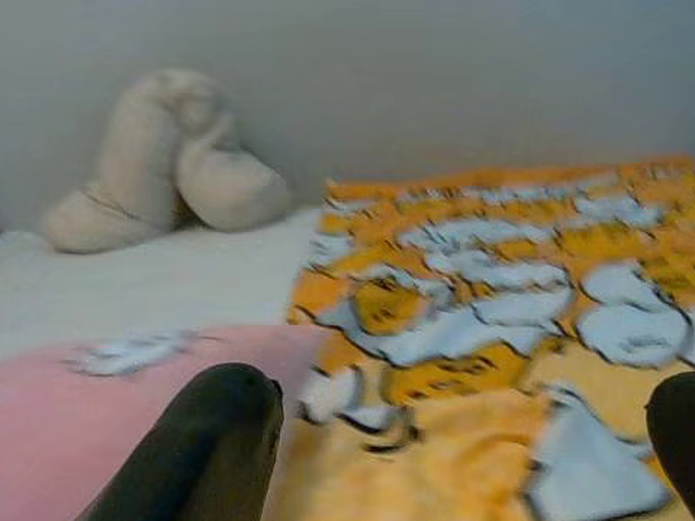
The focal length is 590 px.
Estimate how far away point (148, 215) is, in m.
1.157
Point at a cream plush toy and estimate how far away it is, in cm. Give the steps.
Position in the image: (171, 148)
Endpoints: (145, 77), (168, 231)
Span in the image = √((168 - 145)² + (231 - 77)²) = 156 px
True span ≈ 28.5 cm
Depth = focal length × true span / span in the image = 590 × 28.5 / 156 = 107.8 cm
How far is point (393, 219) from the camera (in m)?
1.052
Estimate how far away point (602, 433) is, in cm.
34.7
